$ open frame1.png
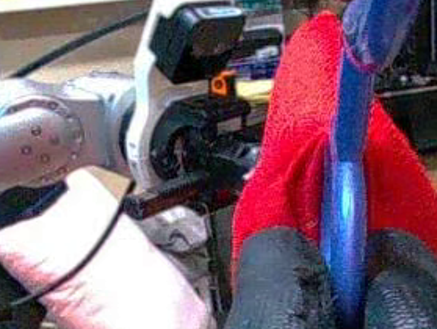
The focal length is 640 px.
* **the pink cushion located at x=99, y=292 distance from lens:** 91 cm
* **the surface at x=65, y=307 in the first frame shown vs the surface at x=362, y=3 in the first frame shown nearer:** the surface at x=362, y=3 in the first frame shown
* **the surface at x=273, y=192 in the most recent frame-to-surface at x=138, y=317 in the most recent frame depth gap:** 81 cm
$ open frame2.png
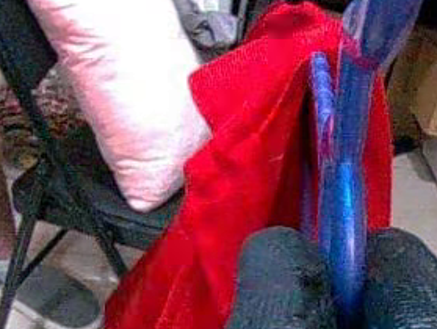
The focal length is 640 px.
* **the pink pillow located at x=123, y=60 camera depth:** 88 cm
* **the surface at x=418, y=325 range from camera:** 7 cm
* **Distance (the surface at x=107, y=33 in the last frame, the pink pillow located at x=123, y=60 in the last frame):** 4 cm
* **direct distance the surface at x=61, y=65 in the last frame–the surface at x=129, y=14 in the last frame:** 11 cm
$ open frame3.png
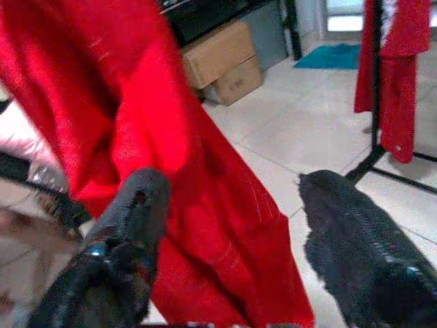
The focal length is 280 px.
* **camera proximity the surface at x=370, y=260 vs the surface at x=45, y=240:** the surface at x=370, y=260
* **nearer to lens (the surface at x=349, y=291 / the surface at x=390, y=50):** the surface at x=349, y=291
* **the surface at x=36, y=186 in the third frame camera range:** 76 cm
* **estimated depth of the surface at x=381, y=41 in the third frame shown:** 79 cm
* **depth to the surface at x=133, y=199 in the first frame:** 34 cm
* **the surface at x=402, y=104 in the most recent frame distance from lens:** 77 cm
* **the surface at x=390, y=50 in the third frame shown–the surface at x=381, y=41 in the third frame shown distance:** 14 cm
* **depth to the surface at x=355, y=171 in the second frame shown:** 9 cm
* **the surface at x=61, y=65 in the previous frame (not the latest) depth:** 89 cm
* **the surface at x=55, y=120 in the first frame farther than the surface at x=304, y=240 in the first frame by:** 31 cm
